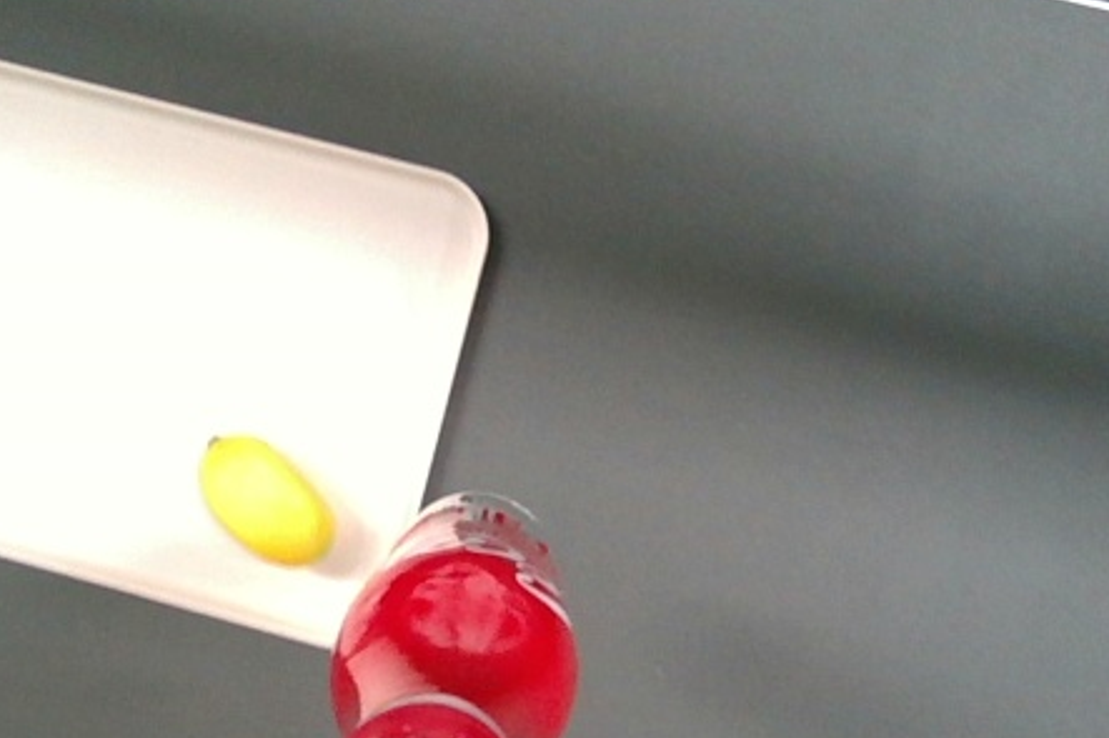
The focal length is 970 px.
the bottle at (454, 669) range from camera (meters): 0.170
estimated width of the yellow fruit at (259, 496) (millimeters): 48
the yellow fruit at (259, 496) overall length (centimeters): 8.3
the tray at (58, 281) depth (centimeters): 54.3
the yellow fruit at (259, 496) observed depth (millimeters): 497
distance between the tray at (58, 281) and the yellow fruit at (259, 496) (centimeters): 17.9
